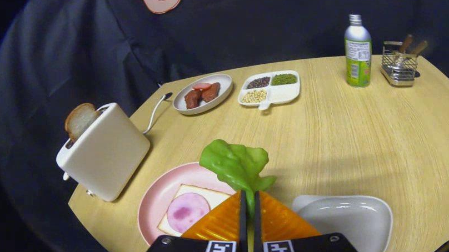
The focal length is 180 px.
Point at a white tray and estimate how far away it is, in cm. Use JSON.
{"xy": [282, 94], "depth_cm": 42.0}
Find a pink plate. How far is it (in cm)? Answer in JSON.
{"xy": [190, 174], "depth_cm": 29.7}
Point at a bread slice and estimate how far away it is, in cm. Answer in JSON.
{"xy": [215, 196], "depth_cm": 23.2}
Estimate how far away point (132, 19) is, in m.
0.762
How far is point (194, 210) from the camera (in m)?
0.210
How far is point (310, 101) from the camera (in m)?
0.384
